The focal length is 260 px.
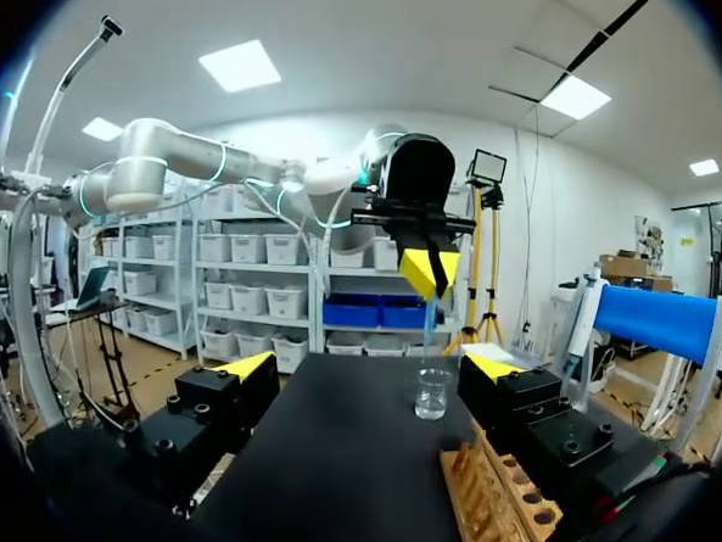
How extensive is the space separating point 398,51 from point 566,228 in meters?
2.537

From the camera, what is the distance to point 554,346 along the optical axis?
2202 millimetres

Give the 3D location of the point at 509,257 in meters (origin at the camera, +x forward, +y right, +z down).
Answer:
(2.282, 1.494, -0.130)

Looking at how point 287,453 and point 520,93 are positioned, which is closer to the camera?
point 287,453

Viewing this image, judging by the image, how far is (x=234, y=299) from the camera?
1962mm

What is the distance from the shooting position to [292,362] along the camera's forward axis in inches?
77.22

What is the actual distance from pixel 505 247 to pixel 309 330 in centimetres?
200.2

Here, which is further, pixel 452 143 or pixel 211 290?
pixel 452 143

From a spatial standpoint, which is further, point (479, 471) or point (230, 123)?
point (230, 123)

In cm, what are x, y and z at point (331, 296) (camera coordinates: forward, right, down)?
(228.4, -26.2, 22.8)

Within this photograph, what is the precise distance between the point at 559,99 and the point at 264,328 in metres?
3.524

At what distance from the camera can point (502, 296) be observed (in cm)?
229.5

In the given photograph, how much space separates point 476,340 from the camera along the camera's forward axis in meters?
1.712

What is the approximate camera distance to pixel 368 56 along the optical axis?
1.503 meters

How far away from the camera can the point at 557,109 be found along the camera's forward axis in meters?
1.577

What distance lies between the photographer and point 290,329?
2.257m

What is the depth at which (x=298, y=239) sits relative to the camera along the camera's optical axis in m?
1.930

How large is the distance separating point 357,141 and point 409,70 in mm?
917

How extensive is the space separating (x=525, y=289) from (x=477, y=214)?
1.198 m

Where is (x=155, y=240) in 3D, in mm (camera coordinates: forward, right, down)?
(1963, -2080, -292)

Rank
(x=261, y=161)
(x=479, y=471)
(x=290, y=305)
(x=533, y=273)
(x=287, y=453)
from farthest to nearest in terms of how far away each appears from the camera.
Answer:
(x=533, y=273) > (x=290, y=305) > (x=261, y=161) > (x=287, y=453) > (x=479, y=471)

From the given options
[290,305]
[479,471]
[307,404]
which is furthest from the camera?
[290,305]

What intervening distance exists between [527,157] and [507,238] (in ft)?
3.317
